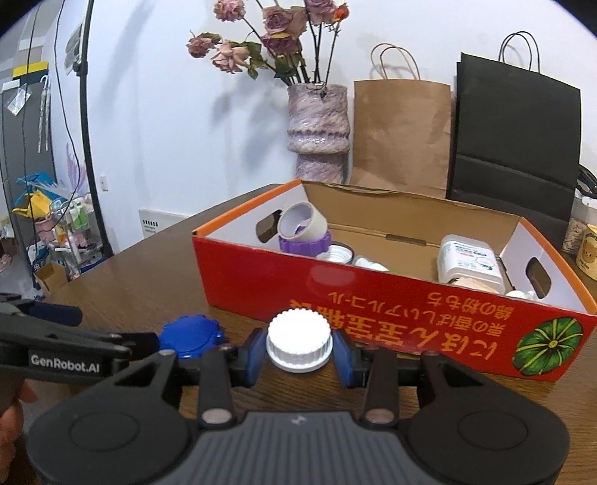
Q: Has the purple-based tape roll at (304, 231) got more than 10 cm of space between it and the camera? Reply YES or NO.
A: YES
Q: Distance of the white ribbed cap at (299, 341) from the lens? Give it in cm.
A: Around 14.3 cm
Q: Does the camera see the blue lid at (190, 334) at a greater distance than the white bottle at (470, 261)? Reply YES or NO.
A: NO
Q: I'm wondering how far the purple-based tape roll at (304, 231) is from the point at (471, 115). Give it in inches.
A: Around 15.4 in
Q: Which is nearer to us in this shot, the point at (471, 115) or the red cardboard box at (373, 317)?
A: The red cardboard box at (373, 317)
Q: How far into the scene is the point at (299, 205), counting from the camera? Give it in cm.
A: Around 28.8 cm
